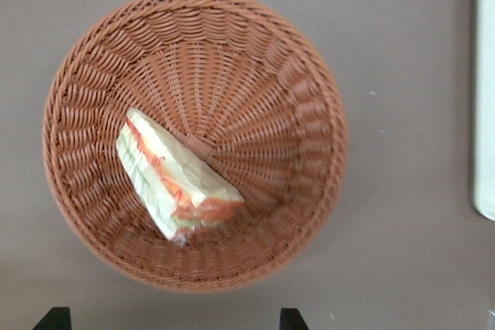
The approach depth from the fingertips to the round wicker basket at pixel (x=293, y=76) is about 20 centimetres.
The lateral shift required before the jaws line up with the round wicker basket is 10 centimetres right.
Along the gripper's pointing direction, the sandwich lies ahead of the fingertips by 14 centimetres.
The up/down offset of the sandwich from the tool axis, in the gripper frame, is 5 centimetres up.
